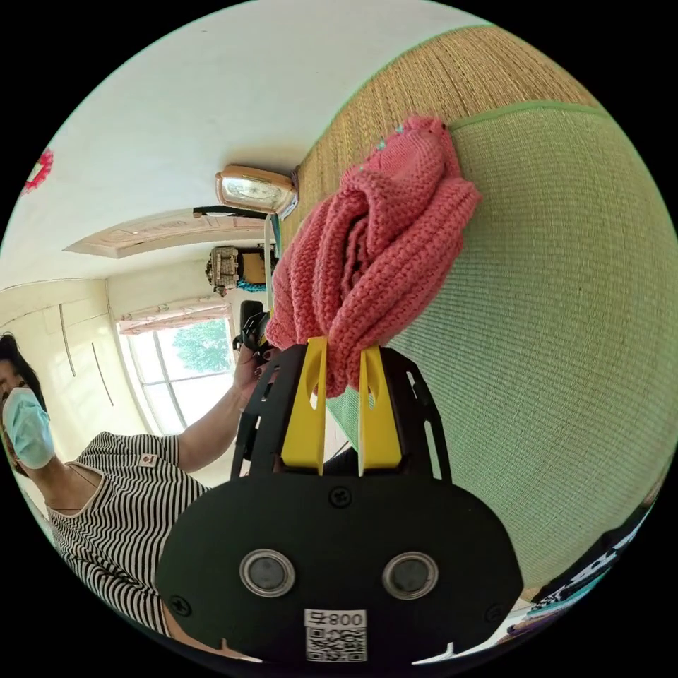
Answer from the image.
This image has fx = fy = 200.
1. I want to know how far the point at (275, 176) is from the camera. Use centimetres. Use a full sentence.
The point at (275, 176) lies at roughly 55.5 cm from the camera.
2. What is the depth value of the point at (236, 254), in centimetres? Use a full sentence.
The camera is separated from the point at (236, 254) by 181.0 cm.
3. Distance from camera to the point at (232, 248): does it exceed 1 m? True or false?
true
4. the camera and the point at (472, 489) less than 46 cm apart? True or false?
true
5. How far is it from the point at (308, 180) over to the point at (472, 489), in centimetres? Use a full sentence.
A string stretched from the point at (308, 180) to the point at (472, 489) would measure 90.1 cm.
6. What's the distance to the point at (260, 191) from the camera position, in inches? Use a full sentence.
From the lens, the point at (260, 191) is about 25.8 in away.
